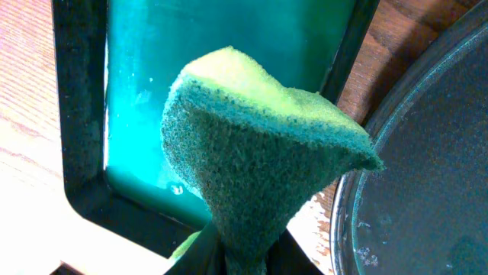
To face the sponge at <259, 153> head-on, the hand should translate zero centimetres to the right and four centimetres up.
